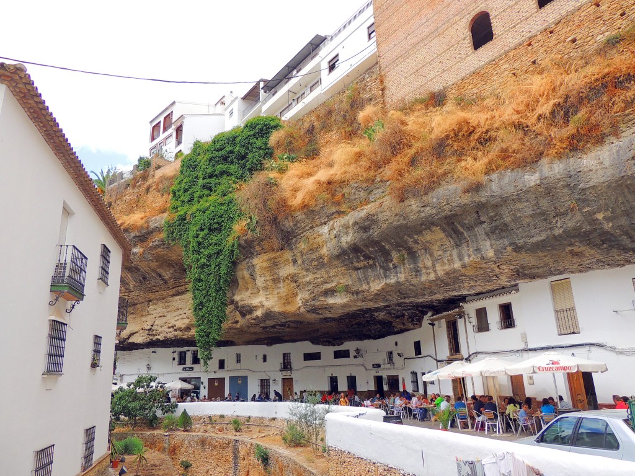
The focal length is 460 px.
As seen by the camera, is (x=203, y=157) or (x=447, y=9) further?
(x=203, y=157)

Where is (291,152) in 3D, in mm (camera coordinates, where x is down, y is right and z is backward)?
(-4166, -1288, -22562)

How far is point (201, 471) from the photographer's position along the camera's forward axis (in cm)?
1981

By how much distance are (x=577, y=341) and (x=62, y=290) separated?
1272 centimetres

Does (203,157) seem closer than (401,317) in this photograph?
No

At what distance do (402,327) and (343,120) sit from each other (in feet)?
33.5

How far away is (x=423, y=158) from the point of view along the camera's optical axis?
14148 mm

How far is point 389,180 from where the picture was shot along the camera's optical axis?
584 inches

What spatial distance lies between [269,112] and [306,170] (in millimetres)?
17196

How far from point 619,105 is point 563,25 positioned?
17.2 ft

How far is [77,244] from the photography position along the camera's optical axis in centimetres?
1163

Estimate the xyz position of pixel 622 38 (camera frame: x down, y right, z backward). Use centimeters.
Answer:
(-557, 848, -1285)

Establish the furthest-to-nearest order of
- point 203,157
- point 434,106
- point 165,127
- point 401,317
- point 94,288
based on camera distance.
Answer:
point 165,127 > point 203,157 > point 401,317 > point 434,106 > point 94,288

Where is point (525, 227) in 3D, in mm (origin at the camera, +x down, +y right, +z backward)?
(-271, 5508, -12227)

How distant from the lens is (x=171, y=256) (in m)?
24.5

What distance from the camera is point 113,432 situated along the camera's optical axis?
22562 mm

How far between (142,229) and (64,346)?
51.3ft

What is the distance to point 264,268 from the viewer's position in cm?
1939

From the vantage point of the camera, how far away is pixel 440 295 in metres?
16.1

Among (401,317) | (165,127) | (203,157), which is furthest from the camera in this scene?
(165,127)

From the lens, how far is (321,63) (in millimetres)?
29109

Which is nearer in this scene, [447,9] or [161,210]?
[447,9]

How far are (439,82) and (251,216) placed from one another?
366 inches
